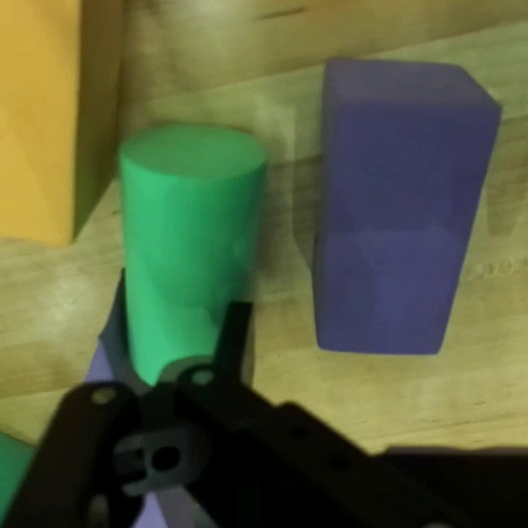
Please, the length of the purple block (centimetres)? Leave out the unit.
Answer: 7.9
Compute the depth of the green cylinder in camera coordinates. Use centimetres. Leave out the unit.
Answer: 13.5
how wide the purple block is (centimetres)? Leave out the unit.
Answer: 3.7
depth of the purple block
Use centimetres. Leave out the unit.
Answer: 12.8
